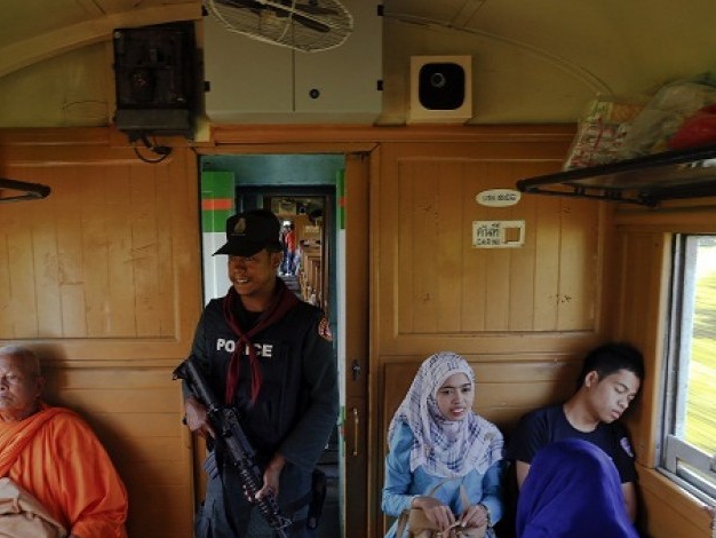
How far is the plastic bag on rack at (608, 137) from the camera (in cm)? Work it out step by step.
Endpoints: (563, 168), (644, 99)
Physical span ≈ 41.4 cm
Apparent span = √((644 − 563)² + (168 − 99)²) = 106 px
Focal length ≈ 620 px
Depth = focal length × physical span ÷ apparent span = 620 × 41.4 ÷ 106 = 242.2 cm
